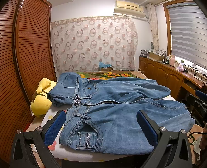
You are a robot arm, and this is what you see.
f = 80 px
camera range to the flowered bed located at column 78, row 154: 16.8 cm
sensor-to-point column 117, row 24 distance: 175.9 cm
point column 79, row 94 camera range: 39.1 cm
